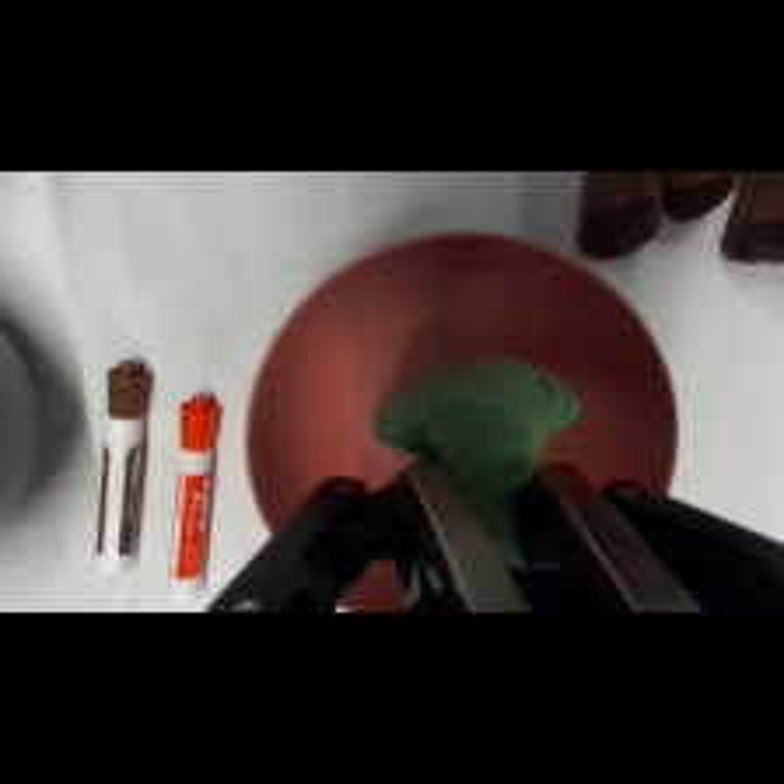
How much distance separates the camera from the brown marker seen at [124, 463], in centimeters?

23.0 centimeters

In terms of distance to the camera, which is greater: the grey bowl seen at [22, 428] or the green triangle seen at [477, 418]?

The grey bowl

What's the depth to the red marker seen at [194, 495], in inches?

9.1 inches

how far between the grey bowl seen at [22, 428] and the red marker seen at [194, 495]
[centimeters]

8.5 centimeters

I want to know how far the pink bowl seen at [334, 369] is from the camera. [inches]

8.3 inches

